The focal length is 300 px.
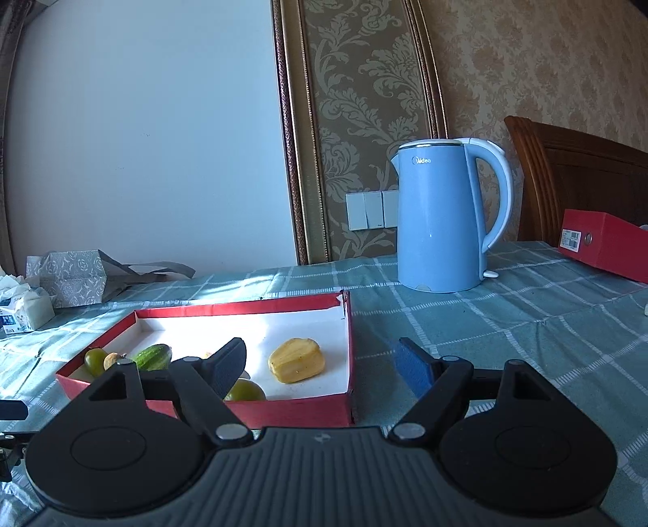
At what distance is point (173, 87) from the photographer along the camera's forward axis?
67.5 cm

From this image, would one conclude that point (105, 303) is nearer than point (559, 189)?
Yes

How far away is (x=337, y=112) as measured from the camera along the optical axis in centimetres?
65.9

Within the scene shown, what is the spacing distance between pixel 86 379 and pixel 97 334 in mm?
172

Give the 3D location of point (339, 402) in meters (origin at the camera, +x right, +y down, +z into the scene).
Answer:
(0.013, 0.091, 0.194)

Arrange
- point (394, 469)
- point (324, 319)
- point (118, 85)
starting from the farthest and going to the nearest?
point (118, 85) → point (324, 319) → point (394, 469)

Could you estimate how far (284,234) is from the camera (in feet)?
2.494

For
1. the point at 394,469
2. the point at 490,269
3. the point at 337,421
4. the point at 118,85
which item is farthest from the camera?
the point at 118,85

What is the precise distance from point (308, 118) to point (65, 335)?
2.267 ft

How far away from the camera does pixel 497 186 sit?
0.747 metres

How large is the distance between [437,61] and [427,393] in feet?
2.968

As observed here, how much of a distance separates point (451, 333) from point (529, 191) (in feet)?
2.037

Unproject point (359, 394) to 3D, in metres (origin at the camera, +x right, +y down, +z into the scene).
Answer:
(0.032, 0.106, 0.242)

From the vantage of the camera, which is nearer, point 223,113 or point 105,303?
point 105,303

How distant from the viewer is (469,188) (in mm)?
406

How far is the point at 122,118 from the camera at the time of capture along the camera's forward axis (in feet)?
2.287

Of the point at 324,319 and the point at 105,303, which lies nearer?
the point at 324,319

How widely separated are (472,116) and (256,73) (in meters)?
0.607

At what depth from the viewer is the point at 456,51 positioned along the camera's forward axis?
0.656 meters

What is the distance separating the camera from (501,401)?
6.2 cm

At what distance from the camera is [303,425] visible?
0.664ft

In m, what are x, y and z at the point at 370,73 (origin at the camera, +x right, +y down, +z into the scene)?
(0.121, -0.490, 0.635)

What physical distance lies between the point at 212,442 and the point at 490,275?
476 mm
